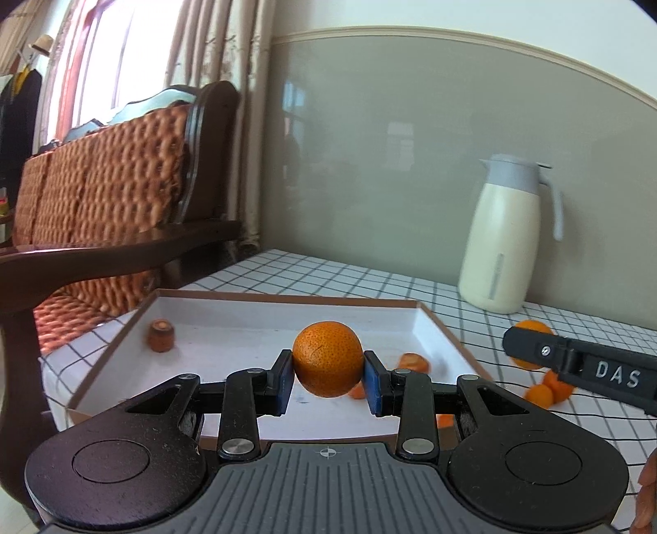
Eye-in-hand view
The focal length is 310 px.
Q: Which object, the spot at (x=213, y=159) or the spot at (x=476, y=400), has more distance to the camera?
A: the spot at (x=213, y=159)
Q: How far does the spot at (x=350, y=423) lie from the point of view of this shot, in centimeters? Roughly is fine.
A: 23cm
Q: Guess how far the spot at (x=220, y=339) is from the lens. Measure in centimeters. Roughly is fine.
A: 33cm
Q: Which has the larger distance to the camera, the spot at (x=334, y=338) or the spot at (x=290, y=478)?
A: the spot at (x=334, y=338)
